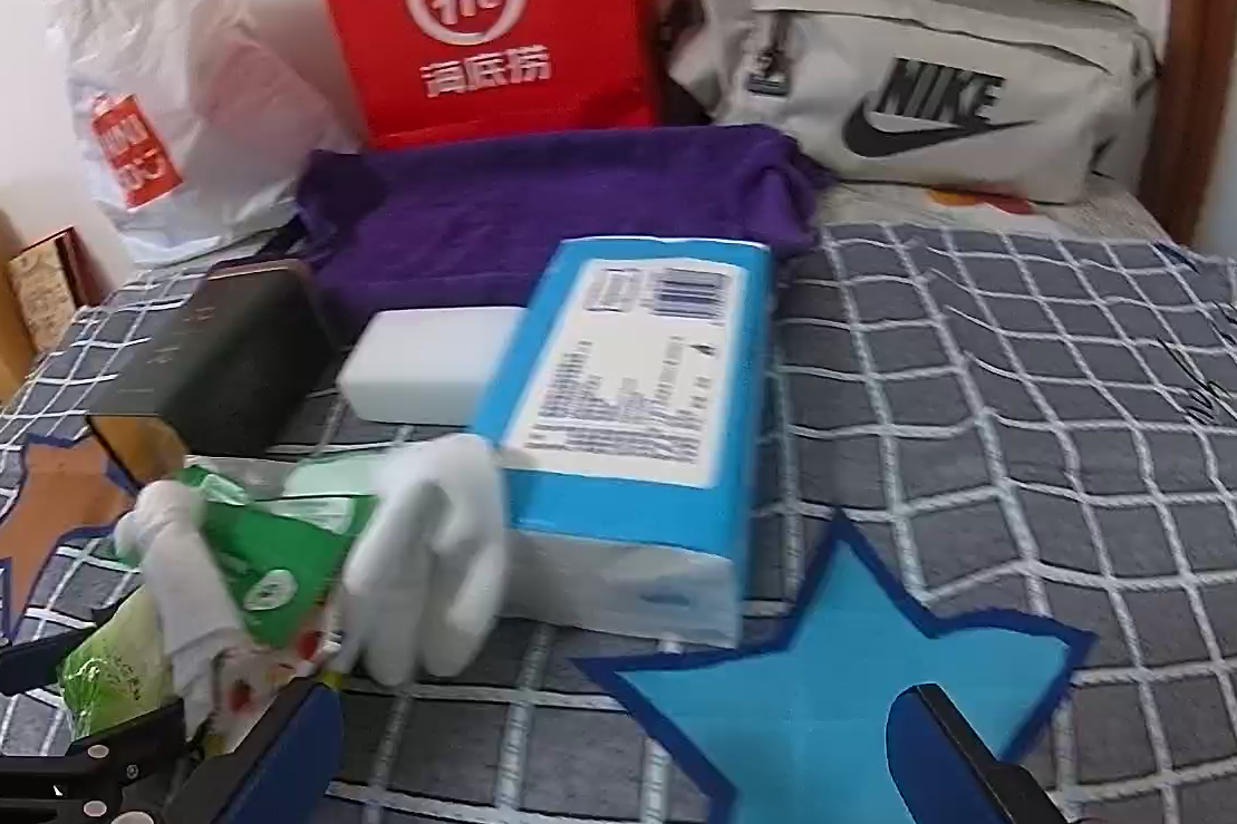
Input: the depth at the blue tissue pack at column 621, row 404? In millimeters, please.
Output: 212 millimeters
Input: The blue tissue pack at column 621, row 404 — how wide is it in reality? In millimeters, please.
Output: 88 millimeters
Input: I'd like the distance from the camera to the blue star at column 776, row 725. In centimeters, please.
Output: 19.3 centimeters
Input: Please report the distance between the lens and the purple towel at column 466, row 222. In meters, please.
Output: 0.432 meters
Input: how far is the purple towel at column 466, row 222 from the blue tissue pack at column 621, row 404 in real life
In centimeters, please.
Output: 28.9 centimeters
